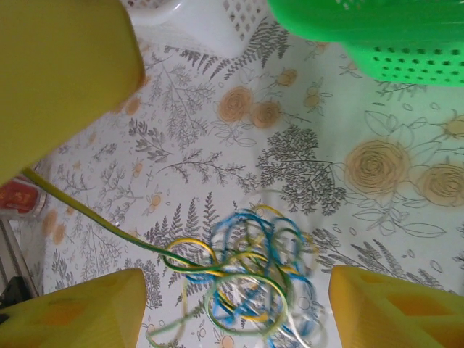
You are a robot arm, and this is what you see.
Is the white basket at (212, 27) located right or left of the gripper in the camera view? Format: JSON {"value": "left"}
Tell me if the green basket at (399, 40) is on the right or left side of the gripper as shown in the photo. Format: JSON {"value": "right"}
Toward the green basket at (399, 40): does the white basket at (212, 27) go closer to the camera or farther from the camera? Format: JSON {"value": "closer"}
